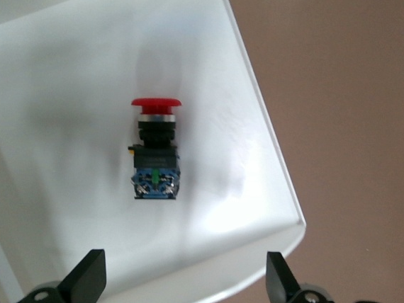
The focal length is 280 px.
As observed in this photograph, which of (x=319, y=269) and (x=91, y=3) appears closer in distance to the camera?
(x=91, y=3)

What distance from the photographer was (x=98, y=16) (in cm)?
23.0

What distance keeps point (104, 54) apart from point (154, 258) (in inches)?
7.16

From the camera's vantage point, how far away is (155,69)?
0.765 feet

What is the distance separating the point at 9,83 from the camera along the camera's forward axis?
230mm

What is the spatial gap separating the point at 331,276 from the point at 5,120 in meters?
0.44

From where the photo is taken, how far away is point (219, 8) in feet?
0.76

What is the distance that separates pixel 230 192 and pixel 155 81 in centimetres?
11.6

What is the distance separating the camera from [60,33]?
0.753 feet

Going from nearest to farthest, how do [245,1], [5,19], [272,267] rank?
[272,267] < [5,19] < [245,1]

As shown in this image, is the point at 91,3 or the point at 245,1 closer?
the point at 91,3

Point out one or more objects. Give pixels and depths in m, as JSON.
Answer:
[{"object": "pulled-out white plastic drawer", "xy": [272, 164], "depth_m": 0.241}, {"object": "small red-capped push button", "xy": [155, 151], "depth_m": 0.209}]

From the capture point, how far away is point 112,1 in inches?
9.03

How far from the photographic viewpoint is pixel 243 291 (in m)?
0.39

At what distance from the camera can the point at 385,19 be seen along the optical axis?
0.37m

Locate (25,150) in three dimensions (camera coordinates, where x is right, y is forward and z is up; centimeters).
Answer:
(-15.0, 23.4, 0.1)

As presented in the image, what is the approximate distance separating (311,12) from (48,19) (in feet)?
1.05

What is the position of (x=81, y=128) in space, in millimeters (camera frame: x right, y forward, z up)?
(-103, 235, 20)
